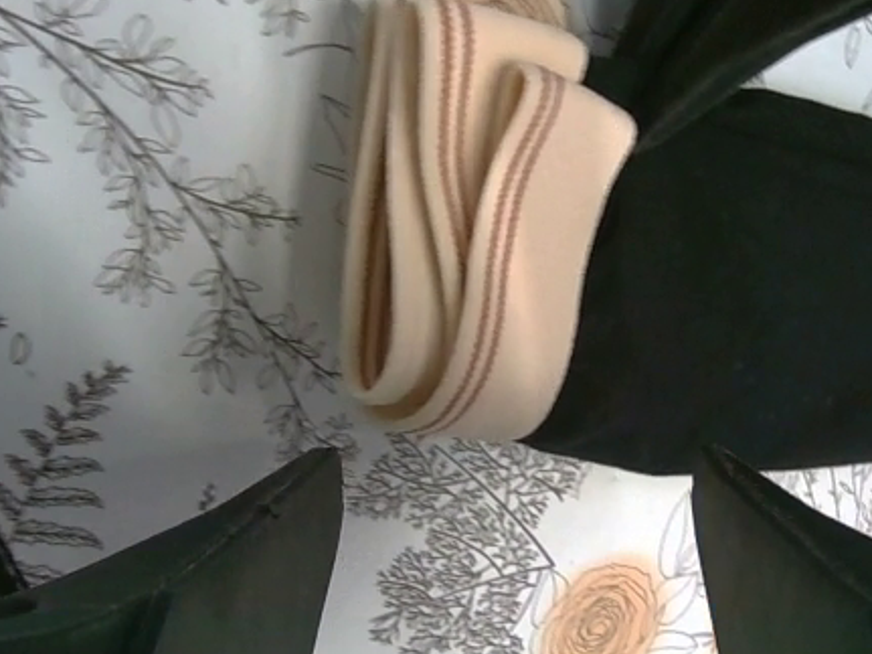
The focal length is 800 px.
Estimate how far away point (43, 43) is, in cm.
12.1
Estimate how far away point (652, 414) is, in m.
0.188
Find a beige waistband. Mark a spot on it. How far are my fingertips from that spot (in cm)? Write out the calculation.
Where the fingertips would meet: at (515, 467), depth ≈ 14.9 cm
Beige waistband: at (488, 154), depth ≈ 13.5 cm
Forward = object depth − fingertip depth = 13.5 − 14.9 = -1.4 cm
Right of the fingertips ≈ -0.4 cm
Down from the fingertips ≈ -5.5 cm
Straight-line distance = √(forward² + right² + down²) = √((-1.4)² + (-0.4)² + (-5.5)²) = 5.7 cm
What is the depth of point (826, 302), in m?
0.208
